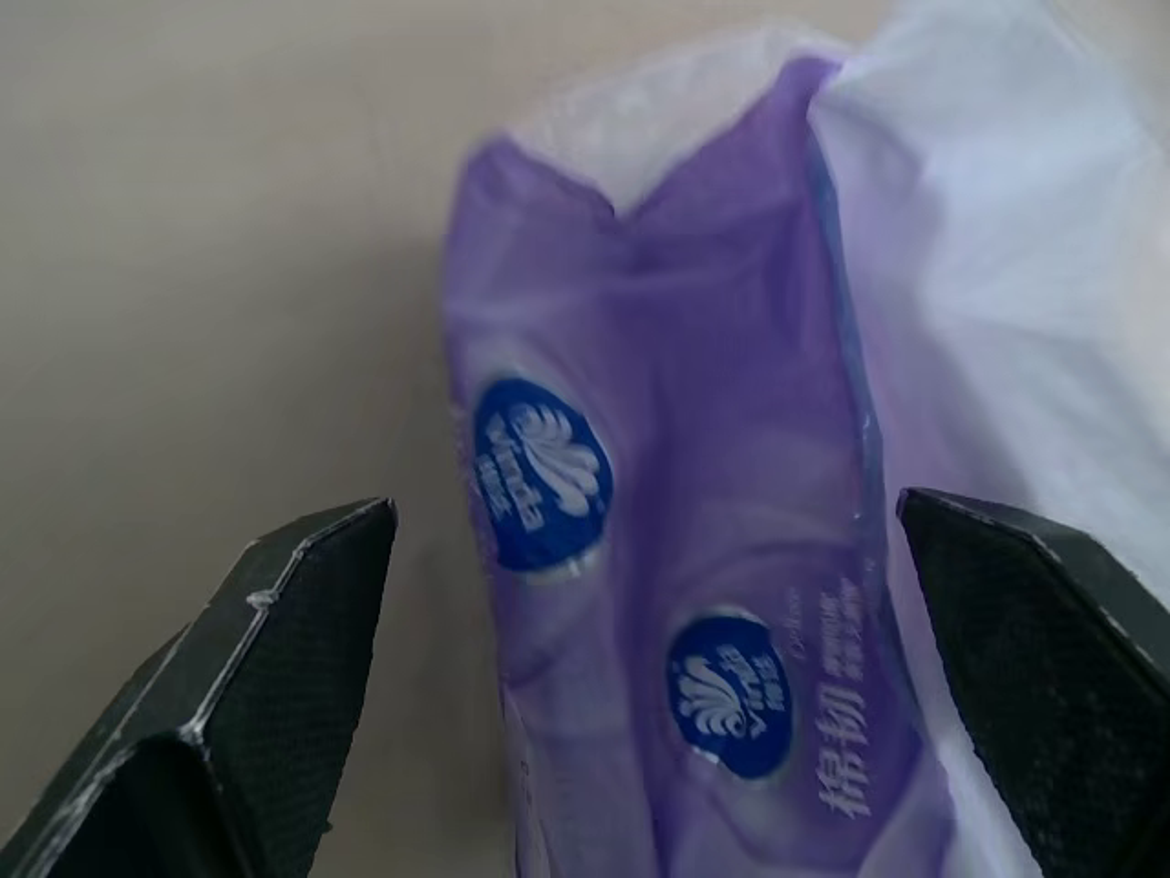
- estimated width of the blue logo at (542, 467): 16 mm
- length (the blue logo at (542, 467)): 25 mm
